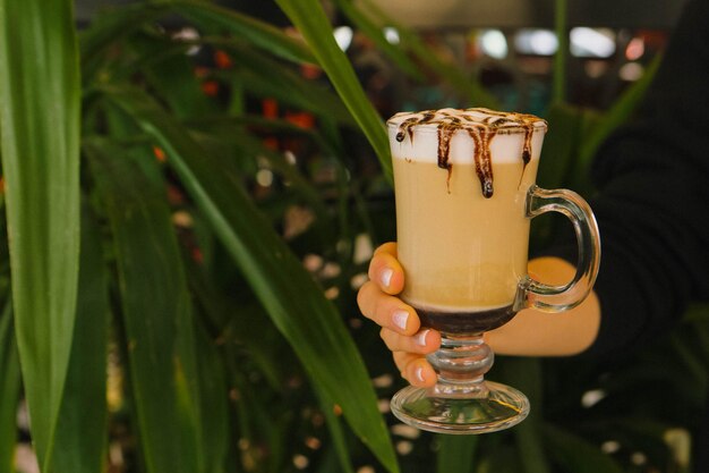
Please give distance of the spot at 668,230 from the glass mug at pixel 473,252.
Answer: 28.3 centimetres
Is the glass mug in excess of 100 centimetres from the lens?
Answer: no
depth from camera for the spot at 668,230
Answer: 85.4 centimetres
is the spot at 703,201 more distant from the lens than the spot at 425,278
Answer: yes
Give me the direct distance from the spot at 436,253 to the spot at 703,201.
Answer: 33.2 centimetres
